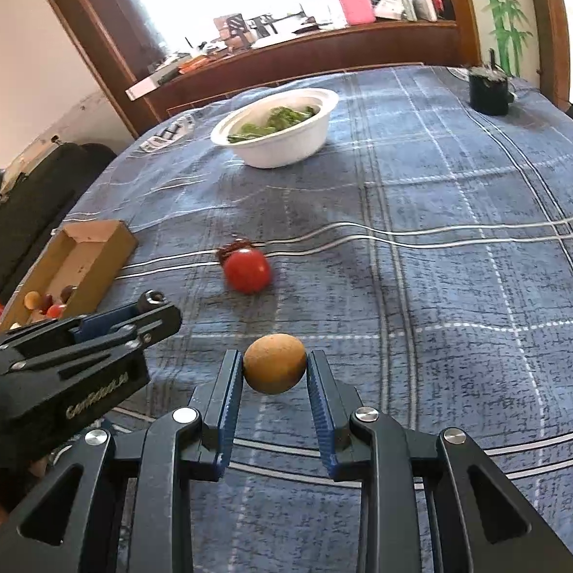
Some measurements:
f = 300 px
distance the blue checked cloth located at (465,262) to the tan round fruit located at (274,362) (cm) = 14.7
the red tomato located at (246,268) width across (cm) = 3.1
